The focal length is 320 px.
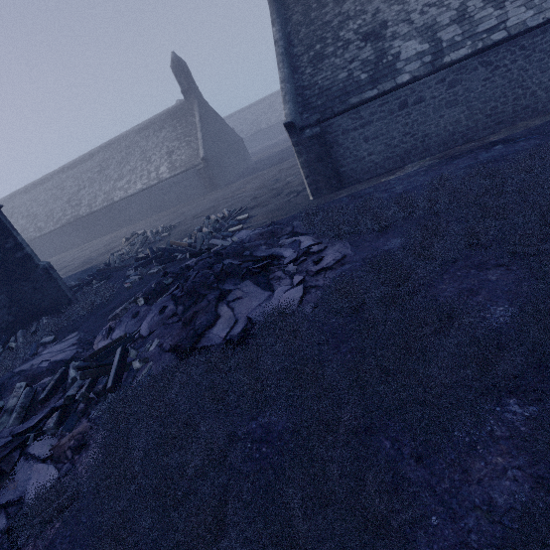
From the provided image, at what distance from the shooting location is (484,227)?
5.80 meters

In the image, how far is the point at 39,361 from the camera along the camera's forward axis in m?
9.45

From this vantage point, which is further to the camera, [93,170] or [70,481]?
[93,170]

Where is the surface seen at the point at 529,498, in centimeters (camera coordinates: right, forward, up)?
(208, 260, -182)

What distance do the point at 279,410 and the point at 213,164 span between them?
99.6 feet

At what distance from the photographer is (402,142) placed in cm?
1215

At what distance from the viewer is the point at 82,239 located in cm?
3731

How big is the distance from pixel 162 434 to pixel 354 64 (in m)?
13.7

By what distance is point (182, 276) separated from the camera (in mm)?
9767

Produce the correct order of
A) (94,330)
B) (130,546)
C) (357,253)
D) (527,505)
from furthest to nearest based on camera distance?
(94,330) > (357,253) > (130,546) > (527,505)

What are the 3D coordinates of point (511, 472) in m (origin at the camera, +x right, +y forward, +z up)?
(2.16, 2.90, -1.79)

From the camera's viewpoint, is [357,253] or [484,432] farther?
[357,253]

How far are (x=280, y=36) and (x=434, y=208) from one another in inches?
457

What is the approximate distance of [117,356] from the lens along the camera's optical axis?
285 inches

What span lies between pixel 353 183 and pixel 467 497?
39.5 feet

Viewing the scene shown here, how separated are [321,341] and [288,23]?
15.3 m

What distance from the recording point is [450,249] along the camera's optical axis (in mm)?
5915

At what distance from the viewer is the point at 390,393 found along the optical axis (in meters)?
3.92

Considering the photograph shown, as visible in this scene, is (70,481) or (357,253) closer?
(70,481)

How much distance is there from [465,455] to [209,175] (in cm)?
3064

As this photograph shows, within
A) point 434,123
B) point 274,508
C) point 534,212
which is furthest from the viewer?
point 434,123

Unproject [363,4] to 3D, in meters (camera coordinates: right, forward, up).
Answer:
(3.66, 12.66, 11.14)

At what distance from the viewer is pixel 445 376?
3.40 m
